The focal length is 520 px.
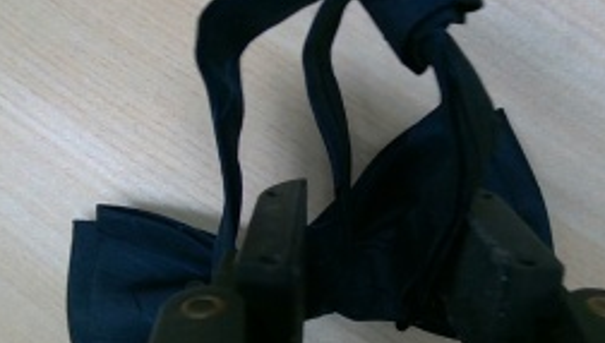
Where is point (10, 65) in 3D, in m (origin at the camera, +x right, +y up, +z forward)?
(-0.079, 0.028, 0.145)

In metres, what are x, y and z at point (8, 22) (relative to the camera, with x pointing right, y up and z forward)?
(-0.079, 0.040, 0.145)

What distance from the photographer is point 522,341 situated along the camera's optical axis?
0.07m

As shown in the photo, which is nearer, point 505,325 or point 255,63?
point 505,325

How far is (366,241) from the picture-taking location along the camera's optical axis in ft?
0.31

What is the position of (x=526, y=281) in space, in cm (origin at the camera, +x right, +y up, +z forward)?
(3.0, -1.5, 6.8)

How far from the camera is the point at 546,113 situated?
0.392 feet

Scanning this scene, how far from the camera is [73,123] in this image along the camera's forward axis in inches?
5.56

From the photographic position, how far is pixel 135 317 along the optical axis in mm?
116

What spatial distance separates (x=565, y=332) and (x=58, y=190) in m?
0.13

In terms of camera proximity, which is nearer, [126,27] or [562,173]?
[562,173]

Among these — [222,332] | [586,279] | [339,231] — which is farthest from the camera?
[586,279]

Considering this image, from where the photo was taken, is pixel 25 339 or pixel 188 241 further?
pixel 25 339

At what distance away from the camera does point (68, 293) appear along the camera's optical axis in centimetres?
12.2

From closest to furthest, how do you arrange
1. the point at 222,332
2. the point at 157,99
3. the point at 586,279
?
the point at 222,332 → the point at 586,279 → the point at 157,99

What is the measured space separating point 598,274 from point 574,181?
22 millimetres

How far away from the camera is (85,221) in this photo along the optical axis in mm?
135

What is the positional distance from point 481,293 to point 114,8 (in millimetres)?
116

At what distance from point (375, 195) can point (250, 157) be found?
0.04 m

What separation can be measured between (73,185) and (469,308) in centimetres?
10.8

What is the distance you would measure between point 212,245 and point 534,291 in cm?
6.8

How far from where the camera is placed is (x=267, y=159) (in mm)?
132

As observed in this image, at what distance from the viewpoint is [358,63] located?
0.13 m
